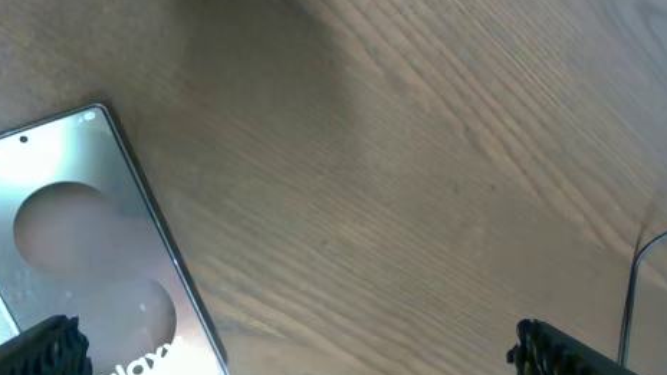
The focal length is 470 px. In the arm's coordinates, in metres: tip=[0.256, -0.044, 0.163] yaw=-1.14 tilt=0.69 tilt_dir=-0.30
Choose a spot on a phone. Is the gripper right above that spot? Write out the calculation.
Phone: pixel (51, 204)
Where the gripper would land: (149, 256)
Gap right in the image ≈ -0.047 m
Gap up in the image ≈ 0.028 m
Image right, in the arm's axes = (cos(yaw), sin(yaw)) = (cos(-1.14), sin(-1.14)) = (0.418, -0.909)
Image up, in the arm's axes = (-sin(yaw), cos(yaw)) = (0.909, 0.418)
Move = gap right × image right + gap up × image up = -0.047 × (0.418, -0.909) + 0.028 × (0.909, 0.418) = (0.006, 0.054) m
Target = tip + move = (0.256, -0.044) + (0.006, 0.054) = (0.262, 0.010) m
Length of the move = √(0.006² + 0.054²) = 0.054 m
Lined up (within 0.02 m)? 0.054 ≥ 0.02, so no
